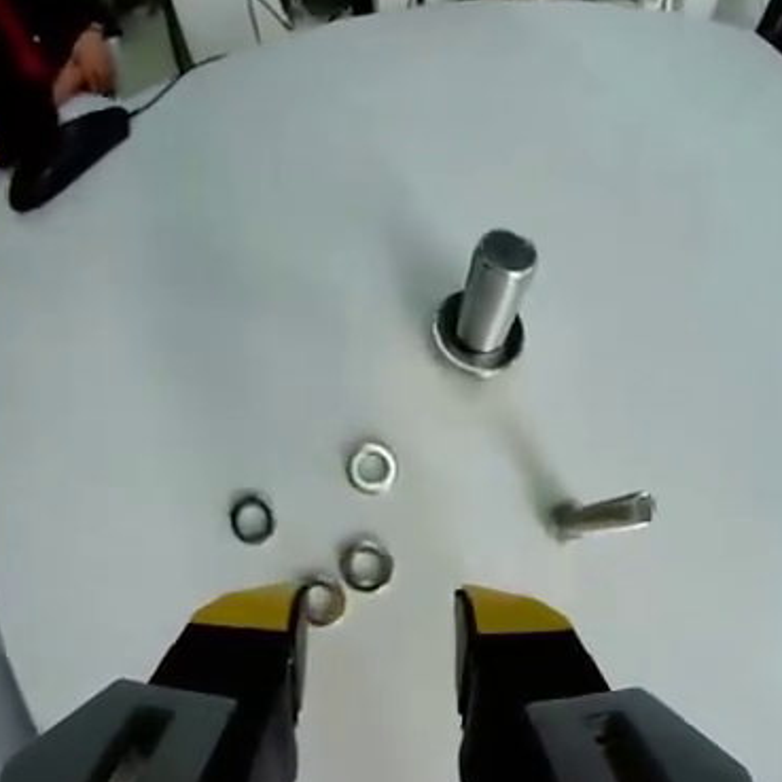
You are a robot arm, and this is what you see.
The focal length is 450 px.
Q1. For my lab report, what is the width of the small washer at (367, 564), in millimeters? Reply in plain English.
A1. The physical width of the small washer at (367, 564) comes out to 19 mm.

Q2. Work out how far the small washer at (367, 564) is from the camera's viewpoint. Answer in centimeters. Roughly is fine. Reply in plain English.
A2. The small washer at (367, 564) appears at a camera distance of 16 cm.

